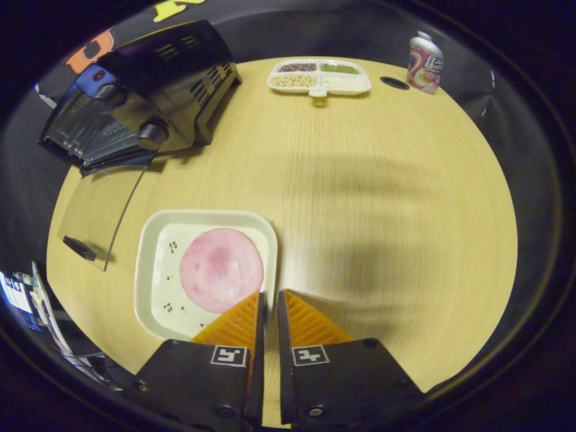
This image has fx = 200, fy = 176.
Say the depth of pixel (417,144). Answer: Approximately 175 mm.
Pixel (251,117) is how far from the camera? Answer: Approximately 220 mm.
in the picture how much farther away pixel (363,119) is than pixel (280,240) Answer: Approximately 33 mm.
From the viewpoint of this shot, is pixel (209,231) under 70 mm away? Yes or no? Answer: No.
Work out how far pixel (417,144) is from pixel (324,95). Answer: Approximately 130 mm.
